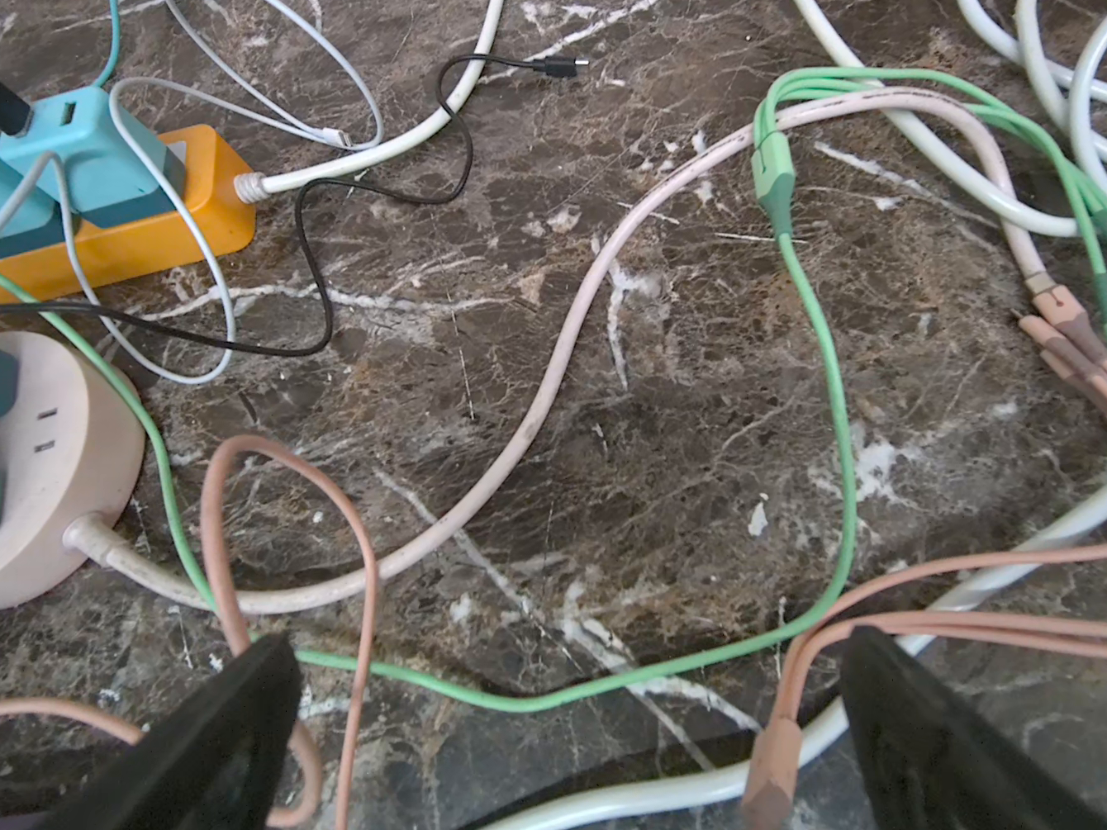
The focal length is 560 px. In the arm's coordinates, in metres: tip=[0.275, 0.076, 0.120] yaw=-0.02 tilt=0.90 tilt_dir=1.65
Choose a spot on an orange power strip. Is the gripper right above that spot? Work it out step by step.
Orange power strip: at (121, 253)
Spot straight below the gripper: (605, 633)
Error right in the picture ≈ -0.217 m
Error up in the picture ≈ 0.150 m
Picture right, in the arm's axes = (cos(yaw), sin(yaw)) = (cos(-0.02), sin(-0.02)) = (1.000, -0.020)
Picture up, in the arm's axes = (-sin(yaw), cos(yaw)) = (0.020, 1.000)
Move = error right * picture right + error up * picture up = -0.217 * (1.000, -0.020) + 0.150 * (0.020, 1.000) = (-0.214, 0.154) m
New position = tip + move = (0.275, 0.076) + (-0.214, 0.154) = (0.061, 0.230) m
Length of the move = sqrt((-0.214)^2 + 0.154^2) = 0.264 m
Lined up (within 0.02 m)? 0.264 >= 0.02, so no
